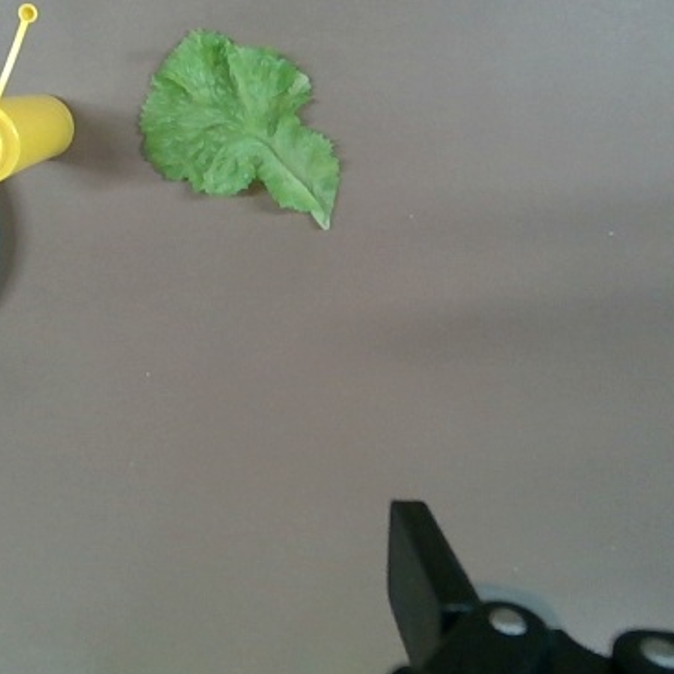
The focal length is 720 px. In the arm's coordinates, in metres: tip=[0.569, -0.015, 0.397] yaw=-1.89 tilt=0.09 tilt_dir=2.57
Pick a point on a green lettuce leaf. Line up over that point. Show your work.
Green lettuce leaf: at (221, 126)
Going straight down, the gripper lands at: (225, 225)
Gap right in the image ≈ -0.002 m
Gap up in the image ≈ 0.075 m
Image right, in the arm's axes = (cos(yaw), sin(yaw)) = (cos(-1.89), sin(-1.89)) = (-0.314, -0.949)
Image up, in the arm's axes = (-sin(yaw), cos(yaw)) = (0.949, -0.314)
Move = gap right × image right + gap up × image up = -0.002 × (-0.314, -0.949) + 0.075 × (0.949, -0.314) = (0.072, -0.022) m
New position = tip + move = (0.569, -0.015) + (0.072, -0.022) = (0.641, -0.037) m
Length of the move = √(0.072² + (-0.022)²) = 0.075 m
Lined up before the move (within 0.02 m)? 0.075 ≥ 0.02, so no
